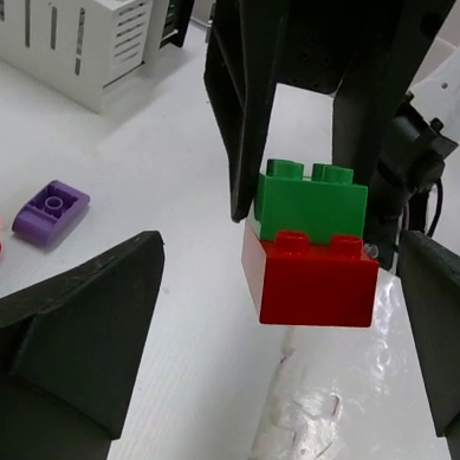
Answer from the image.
If your gaze crosses the photo side to side and lands on the green lego at [322, 206] earlier than the purple brick at [57, 207], which edge is it heading toward, left or right? Answer: Left
Which way, right or left, should the robot turn its wrist to bring the purple brick at [57, 207] to the middle of the picture? Answer: Left
Suppose the lens faces south horizontally: is the green lego at [322, 206] more to the east or west of the image centre? Answer: West
